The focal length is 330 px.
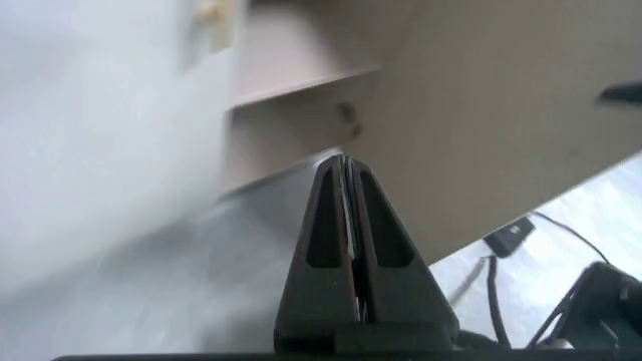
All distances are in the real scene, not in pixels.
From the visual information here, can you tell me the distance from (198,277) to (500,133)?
2.264 feet

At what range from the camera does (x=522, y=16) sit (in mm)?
492

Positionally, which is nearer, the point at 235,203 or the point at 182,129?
the point at 182,129

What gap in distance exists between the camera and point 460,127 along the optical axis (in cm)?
63.0

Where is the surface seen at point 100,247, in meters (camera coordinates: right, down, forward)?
(-0.397, 0.116, 0.588)

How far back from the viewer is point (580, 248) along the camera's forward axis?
119.9 cm

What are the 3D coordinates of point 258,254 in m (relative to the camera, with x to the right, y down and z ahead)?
(-0.153, 0.177, 0.819)

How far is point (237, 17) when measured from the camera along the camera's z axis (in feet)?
1.151

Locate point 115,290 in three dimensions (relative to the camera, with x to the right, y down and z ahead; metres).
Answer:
(-0.424, 0.222, 0.673)

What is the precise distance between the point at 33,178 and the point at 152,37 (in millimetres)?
223

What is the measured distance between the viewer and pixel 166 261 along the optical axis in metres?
0.734

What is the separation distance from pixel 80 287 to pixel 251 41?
1.953ft

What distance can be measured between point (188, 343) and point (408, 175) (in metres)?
0.615

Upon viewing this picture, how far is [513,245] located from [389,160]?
55.4cm

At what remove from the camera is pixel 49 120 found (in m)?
0.322

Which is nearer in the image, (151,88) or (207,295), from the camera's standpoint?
(151,88)

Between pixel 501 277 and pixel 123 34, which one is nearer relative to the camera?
pixel 123 34

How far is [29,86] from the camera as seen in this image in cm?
28.3

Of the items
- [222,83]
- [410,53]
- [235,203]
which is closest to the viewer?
[222,83]

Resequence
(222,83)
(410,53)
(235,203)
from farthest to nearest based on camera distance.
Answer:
(235,203)
(410,53)
(222,83)

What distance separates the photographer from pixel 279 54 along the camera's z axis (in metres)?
0.619

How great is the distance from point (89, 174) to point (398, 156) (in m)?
0.611

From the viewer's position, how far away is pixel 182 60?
1.178ft
